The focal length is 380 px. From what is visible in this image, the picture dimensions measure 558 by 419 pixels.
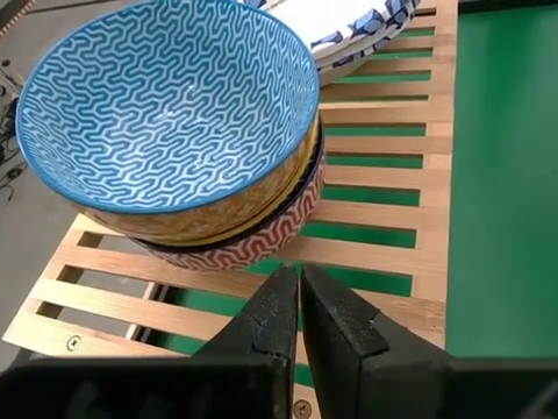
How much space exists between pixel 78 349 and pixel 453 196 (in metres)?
0.37

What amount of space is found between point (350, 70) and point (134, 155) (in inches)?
6.71

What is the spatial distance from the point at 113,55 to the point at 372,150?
0.519 feet

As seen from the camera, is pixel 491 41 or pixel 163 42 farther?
pixel 491 41

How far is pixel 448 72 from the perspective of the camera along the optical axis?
269 millimetres

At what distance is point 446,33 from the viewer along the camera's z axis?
295 mm

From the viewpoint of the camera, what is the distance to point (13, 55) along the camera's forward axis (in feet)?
9.67

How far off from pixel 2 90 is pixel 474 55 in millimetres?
3137

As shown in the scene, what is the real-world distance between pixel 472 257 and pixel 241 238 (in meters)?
0.29

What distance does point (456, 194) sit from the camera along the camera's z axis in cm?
40.2

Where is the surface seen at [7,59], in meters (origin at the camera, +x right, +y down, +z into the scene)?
(-2.178, -1.199, 2.912)

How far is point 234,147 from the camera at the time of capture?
0.18 m

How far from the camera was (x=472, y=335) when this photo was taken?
1.062 ft

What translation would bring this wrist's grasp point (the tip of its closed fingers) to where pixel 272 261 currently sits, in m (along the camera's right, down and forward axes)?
(-0.009, 0.010, 0.109)

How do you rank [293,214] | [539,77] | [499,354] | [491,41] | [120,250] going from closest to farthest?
[293,214], [120,250], [499,354], [539,77], [491,41]

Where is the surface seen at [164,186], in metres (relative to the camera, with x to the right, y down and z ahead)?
(-0.053, -0.011, 0.173)

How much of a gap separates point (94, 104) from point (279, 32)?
0.09m

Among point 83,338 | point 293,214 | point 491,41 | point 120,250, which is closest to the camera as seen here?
point 293,214

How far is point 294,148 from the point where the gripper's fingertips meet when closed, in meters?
0.05

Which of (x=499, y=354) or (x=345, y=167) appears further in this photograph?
(x=499, y=354)

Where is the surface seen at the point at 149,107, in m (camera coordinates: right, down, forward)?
(-0.066, -0.052, 0.190)

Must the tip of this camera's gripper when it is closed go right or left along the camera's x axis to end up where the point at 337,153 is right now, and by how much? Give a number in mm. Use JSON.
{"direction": "right", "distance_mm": 33}

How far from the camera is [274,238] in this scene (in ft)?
0.56

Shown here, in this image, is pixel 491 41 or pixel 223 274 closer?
pixel 223 274

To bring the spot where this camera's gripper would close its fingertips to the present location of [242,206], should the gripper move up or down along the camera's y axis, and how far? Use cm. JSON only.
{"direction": "up", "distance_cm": 2.1}

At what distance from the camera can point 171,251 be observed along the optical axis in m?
0.16

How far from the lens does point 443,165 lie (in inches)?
8.86
